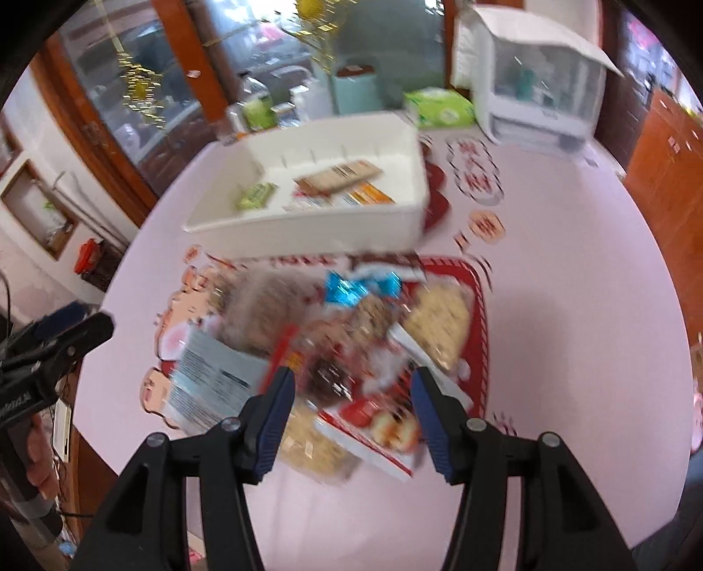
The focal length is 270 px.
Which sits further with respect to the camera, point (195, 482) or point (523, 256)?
point (523, 256)

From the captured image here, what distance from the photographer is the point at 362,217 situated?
0.263 metres

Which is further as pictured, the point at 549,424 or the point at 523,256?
the point at 523,256

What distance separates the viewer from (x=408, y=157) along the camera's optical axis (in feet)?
1.341

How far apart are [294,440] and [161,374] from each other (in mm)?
245

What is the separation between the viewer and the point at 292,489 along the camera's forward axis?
0.707 feet

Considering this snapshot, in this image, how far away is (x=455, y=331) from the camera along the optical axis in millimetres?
234

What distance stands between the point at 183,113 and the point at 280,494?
6.700 ft

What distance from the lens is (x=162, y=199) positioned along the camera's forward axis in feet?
1.815

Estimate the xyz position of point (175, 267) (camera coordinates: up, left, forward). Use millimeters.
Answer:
(61, 314, 398)

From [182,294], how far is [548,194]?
619 millimetres

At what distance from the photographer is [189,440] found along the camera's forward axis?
67mm

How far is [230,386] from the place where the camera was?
0.236 metres

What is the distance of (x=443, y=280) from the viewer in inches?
11.64

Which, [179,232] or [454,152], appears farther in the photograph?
[179,232]

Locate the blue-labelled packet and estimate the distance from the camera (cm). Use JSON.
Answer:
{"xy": [215, 382], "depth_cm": 24.3}

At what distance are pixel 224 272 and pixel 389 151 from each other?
1.108 ft

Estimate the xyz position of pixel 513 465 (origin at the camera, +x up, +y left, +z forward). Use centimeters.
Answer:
(-4.8, -4.7, 5.7)
